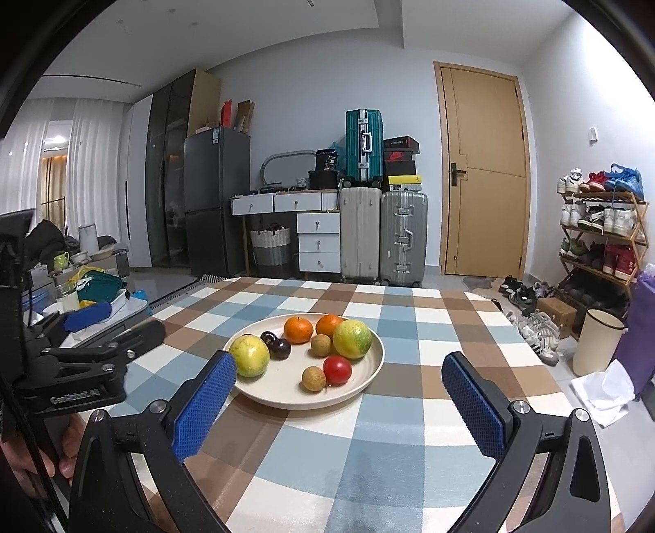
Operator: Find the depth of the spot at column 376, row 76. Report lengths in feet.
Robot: around 5.8 feet
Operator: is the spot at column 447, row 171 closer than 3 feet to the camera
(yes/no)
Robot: no
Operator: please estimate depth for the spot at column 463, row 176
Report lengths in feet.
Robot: around 6.3 feet
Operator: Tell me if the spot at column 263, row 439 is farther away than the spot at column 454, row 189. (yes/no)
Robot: no
